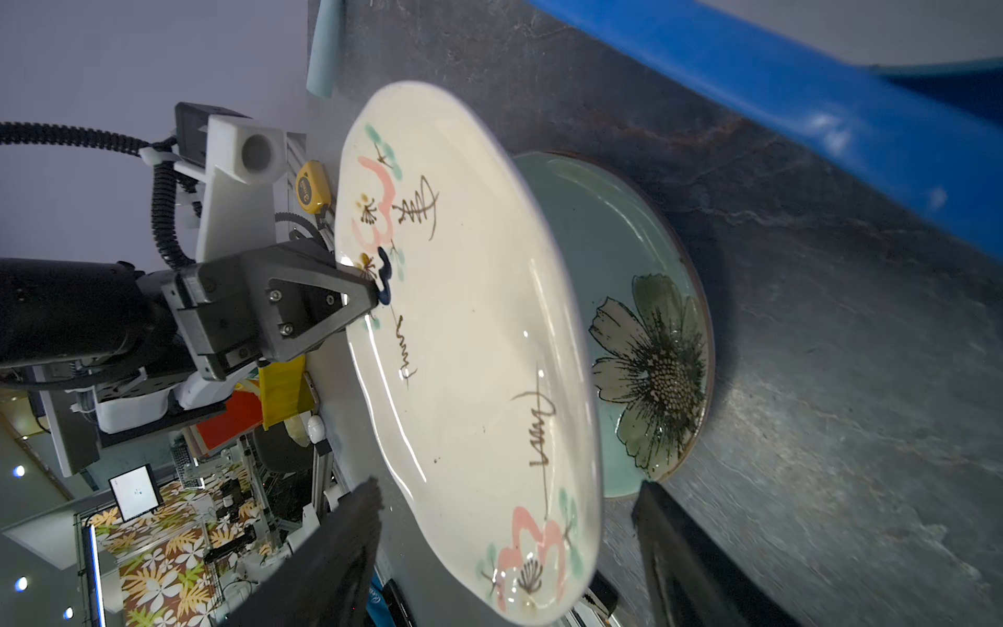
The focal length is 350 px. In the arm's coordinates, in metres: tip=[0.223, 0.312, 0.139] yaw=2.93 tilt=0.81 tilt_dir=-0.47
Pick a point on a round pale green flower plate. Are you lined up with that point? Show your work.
Round pale green flower plate: at (642, 303)
Going straight down, the gripper lands at: (669, 364)
Offset right in the image ≈ -0.018 m
Offset up in the image ≈ 0.024 m
Image right, in the arm's axes = (cos(yaw), sin(yaw)) = (cos(2.93), sin(2.93)) = (-0.978, 0.210)
Image up, in the arm's axes = (-sin(yaw), cos(yaw)) = (-0.210, -0.978)
Move = offset right × image right + offset up × image up = -0.018 × (-0.978, 0.210) + 0.024 × (-0.210, -0.978) = (0.013, -0.027) m
Target = tip + move = (0.223, 0.312) + (0.013, -0.027) = (0.236, 0.285) m
Length of the move = √(0.013² + (-0.027)²) = 0.030 m
Lined up (within 0.02 m)? 0.030 ≥ 0.02, so no
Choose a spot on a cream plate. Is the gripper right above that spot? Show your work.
Cream plate: at (468, 349)
Going straight down, the gripper lands at: (669, 364)
Offset right in the image ≈ -0.054 m
Offset up in the image ≈ 0.015 m
Image right, in the arm's axes = (cos(yaw), sin(yaw)) = (cos(2.93), sin(2.93)) = (-0.978, 0.210)
Image up, in the arm's axes = (-sin(yaw), cos(yaw)) = (-0.210, -0.978)
Move = offset right × image right + offset up × image up = -0.054 × (-0.978, 0.210) + 0.015 × (-0.210, -0.978) = (0.050, -0.026) m
Target = tip + move = (0.223, 0.312) + (0.050, -0.026) = (0.273, 0.286) m
Length of the move = √(0.050² + (-0.026)²) = 0.056 m
Lined up (within 0.02 m)? 0.056 ≥ 0.02, so no
